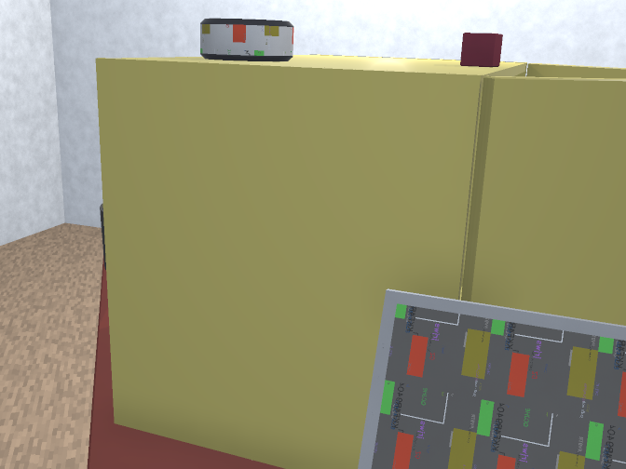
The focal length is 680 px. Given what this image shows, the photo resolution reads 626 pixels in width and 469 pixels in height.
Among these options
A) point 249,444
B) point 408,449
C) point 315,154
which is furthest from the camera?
point 249,444

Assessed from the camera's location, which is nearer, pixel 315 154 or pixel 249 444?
pixel 315 154

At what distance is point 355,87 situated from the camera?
46.5 centimetres

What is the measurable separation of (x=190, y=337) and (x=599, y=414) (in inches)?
12.49

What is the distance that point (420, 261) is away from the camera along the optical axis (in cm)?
48.0

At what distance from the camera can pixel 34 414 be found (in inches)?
79.19

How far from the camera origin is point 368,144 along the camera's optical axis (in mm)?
472

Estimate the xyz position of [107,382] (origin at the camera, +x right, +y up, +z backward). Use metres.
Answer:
(-0.212, -0.153, -0.693)

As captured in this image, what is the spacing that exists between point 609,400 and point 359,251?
189 mm

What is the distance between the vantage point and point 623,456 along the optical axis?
0.405 metres

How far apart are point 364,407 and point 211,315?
0.143 metres

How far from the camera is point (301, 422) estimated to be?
54.9cm

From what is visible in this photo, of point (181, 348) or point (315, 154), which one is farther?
point (181, 348)

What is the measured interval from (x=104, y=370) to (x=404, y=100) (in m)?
0.453

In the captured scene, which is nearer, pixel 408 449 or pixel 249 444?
pixel 408 449

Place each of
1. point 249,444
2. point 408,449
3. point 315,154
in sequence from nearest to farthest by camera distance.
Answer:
point 408,449 → point 315,154 → point 249,444

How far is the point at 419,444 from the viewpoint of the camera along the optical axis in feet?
1.447

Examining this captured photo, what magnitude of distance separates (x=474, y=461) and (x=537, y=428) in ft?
0.146

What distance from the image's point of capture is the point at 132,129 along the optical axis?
53.6cm

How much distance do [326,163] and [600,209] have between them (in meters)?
0.194

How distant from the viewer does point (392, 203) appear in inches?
18.76

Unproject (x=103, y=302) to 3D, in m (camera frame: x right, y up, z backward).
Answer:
(-0.280, -0.092, -0.900)

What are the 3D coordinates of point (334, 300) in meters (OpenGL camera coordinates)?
(0.017, -0.050, -0.511)
